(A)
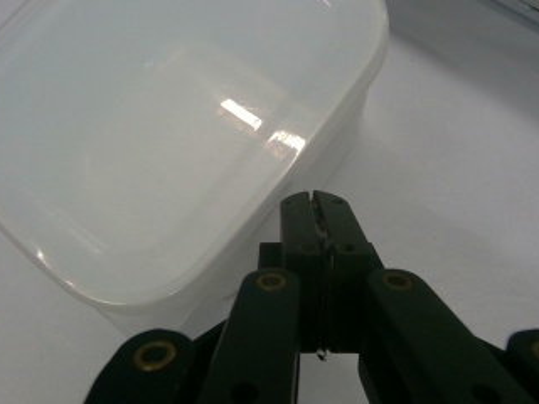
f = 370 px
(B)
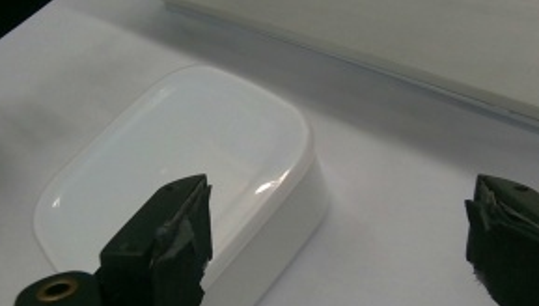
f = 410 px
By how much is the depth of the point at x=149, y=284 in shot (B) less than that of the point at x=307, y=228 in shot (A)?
0.022m
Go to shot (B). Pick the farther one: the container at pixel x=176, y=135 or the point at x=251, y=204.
The container at pixel x=176, y=135
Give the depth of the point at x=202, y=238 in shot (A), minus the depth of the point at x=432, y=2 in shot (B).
-0.123m
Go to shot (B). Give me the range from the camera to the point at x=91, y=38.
0.421m
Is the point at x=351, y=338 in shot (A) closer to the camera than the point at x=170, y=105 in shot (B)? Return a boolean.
True
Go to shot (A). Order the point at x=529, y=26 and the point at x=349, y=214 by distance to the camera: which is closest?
The point at x=349, y=214
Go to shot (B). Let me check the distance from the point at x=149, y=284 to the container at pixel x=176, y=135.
0.142m
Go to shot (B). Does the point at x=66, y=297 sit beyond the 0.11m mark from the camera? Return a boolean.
False
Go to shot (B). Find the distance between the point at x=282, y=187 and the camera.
0.168m
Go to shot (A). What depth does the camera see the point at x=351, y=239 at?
0.083m
